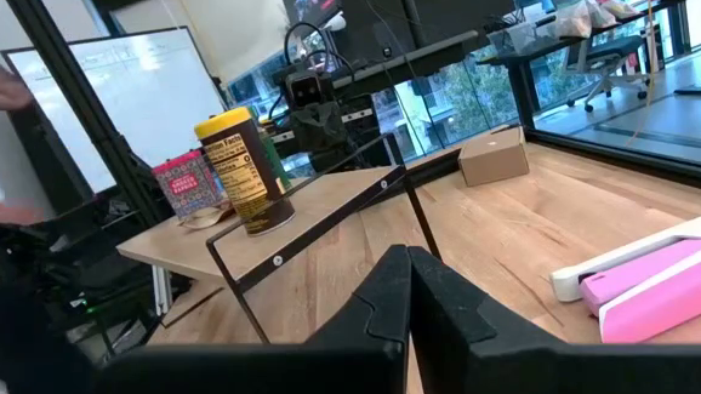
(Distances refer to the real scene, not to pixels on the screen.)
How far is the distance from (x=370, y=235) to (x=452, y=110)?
2.62 metres

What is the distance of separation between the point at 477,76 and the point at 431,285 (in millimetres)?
3295

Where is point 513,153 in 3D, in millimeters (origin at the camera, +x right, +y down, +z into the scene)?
(263, -70, 616)

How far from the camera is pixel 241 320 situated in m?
0.54

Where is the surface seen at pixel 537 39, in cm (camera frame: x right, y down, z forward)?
(109.7, -92.2, 222.1)

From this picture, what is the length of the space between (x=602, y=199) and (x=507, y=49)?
7.446 ft

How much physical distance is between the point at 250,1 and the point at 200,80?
83.0 centimetres

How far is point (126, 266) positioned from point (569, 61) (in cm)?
364.7

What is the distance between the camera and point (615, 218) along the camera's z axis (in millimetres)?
418

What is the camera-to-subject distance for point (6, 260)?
0.76 meters

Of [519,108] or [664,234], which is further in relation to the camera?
[519,108]

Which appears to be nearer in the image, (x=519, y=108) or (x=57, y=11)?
(x=519, y=108)

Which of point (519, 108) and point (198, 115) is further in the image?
point (198, 115)

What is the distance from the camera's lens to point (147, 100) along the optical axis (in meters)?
2.95

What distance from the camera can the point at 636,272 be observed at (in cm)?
29.2

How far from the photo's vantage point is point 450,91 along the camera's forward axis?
118.47 inches

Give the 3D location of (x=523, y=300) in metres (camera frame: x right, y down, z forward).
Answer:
(0.164, 0.097, 0.362)

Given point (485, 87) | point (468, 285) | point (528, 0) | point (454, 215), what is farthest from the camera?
point (485, 87)

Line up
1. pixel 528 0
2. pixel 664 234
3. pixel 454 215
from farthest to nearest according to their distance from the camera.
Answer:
pixel 528 0 > pixel 454 215 > pixel 664 234

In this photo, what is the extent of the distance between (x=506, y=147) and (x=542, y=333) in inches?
24.10

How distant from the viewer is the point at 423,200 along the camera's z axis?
0.69 m

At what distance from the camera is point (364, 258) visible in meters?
0.57

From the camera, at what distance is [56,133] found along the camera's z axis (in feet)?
7.95
